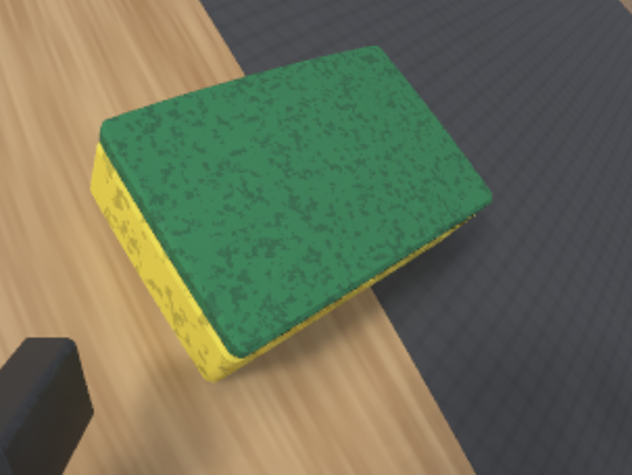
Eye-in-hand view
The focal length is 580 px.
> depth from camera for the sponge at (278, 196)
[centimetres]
About 12.5 centimetres.
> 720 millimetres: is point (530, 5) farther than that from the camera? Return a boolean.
False
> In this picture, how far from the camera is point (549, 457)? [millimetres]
About 160 millimetres.
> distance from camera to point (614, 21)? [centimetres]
About 35.9 centimetres.
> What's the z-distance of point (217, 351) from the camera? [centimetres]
About 11.3 centimetres.
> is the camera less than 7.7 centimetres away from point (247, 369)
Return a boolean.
False
